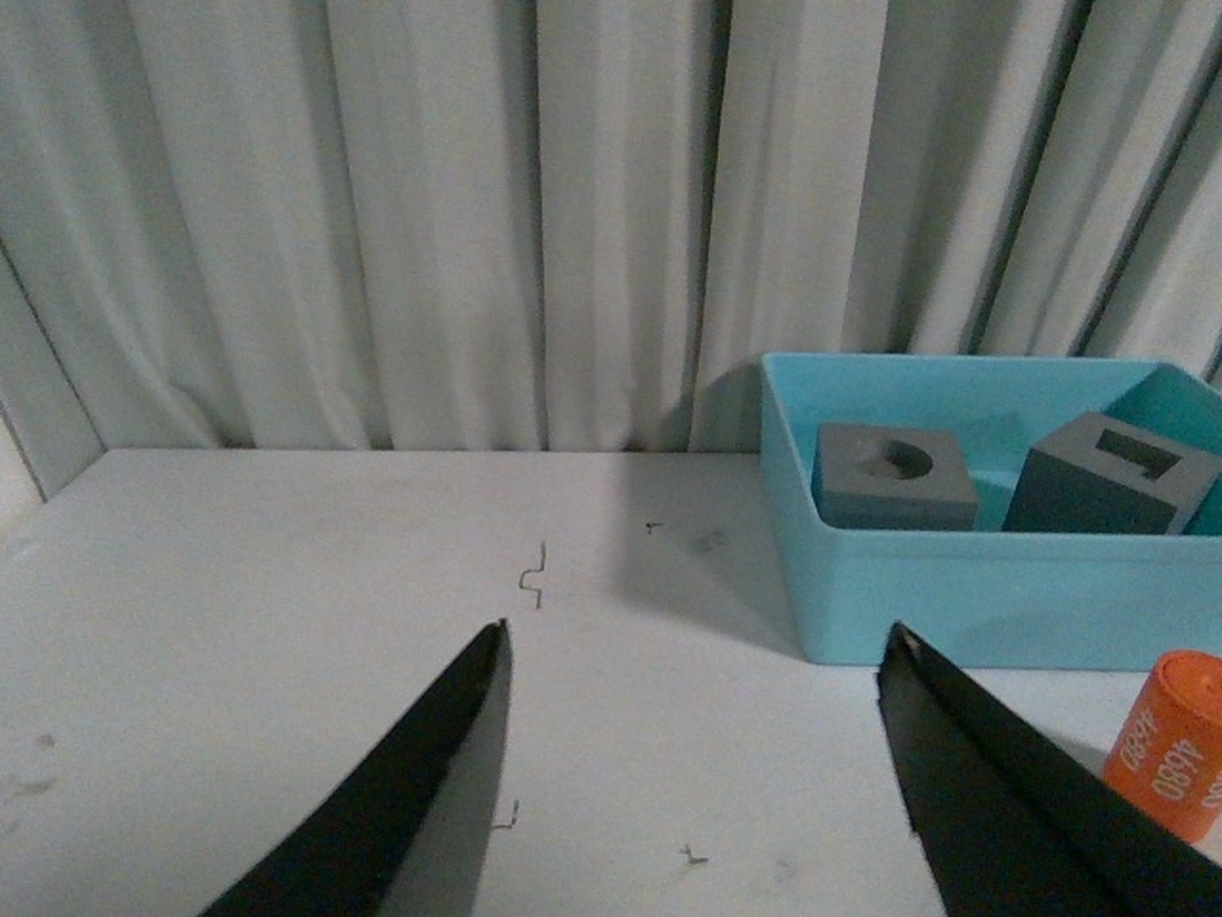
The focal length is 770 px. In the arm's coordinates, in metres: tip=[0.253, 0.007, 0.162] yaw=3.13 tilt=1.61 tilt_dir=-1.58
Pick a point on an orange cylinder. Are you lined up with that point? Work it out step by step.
Orange cylinder: pixel (1165, 763)
Going straight down, the gripper lands: below the picture
Gap right in the picture ≈ 0.241 m
Gap up in the picture ≈ 0.154 m
Picture right, in the arm's axes = (cos(yaw), sin(yaw)) = (cos(3.13), sin(3.13)) = (-1.000, 0.012)
Picture up, in the arm's axes = (-sin(yaw), cos(yaw)) = (-0.012, -1.000)
Move = gap right × picture right + gap up × picture up = 0.241 × (-1.000, 0.012) + 0.154 × (-0.012, -1.000) = (-0.243, -0.151) m
Target = tip + move = (0.253, 0.007) + (-0.243, -0.151) = (0.010, -0.144) m
Distance to move = √((-0.243)² + (-0.151)²) = 0.286 m
Lined up (within 0.02 m)? 0.286 ≥ 0.02, so no
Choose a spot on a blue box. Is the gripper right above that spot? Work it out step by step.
Blue box: pixel (1007, 600)
Going straight down, the gripper lands: below the picture
Gap right in the picture ≈ 0.211 m
Gap up in the picture ≈ 0.249 m
Picture right, in the arm's axes = (cos(yaw), sin(yaw)) = (cos(3.13), sin(3.13)) = (-1.000, 0.012)
Picture up, in the arm's axes = (-sin(yaw), cos(yaw)) = (-0.012, -1.000)
Move = gap right × picture right + gap up × picture up = 0.211 × (-1.000, 0.012) + 0.249 × (-0.012, -1.000) = (-0.214, -0.246) m
Target = tip + move = (0.253, 0.007) + (-0.214, -0.246) = (0.039, -0.239) m
Distance to move = √((-0.214)² + (-0.246)²) = 0.326 m
Lined up (within 0.02 m)? 0.326 ≥ 0.02, so no
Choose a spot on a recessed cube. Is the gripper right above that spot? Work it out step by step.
Recessed cube: pixel (881, 476)
Going straight down, the gripper lands: below the picture
Gap right in the picture ≈ 0.163 m
Gap up in the picture ≈ 0.333 m
Picture right, in the arm's axes = (cos(yaw), sin(yaw)) = (cos(3.13), sin(3.13)) = (-1.000, 0.012)
Picture up, in the arm's axes = (-sin(yaw), cos(yaw)) = (-0.012, -1.000)
Move = gap right × picture right + gap up × picture up = 0.163 × (-1.000, 0.012) + 0.333 × (-0.012, -1.000) = (-0.167, -0.331) m
Target = tip + move = (0.253, 0.007) + (-0.167, -0.331) = (0.086, -0.324) m
Distance to move = √((-0.167)² + (-0.331)²) = 0.371 m
Lined up (within 0.02 m)? 0.371 ≥ 0.02, so no
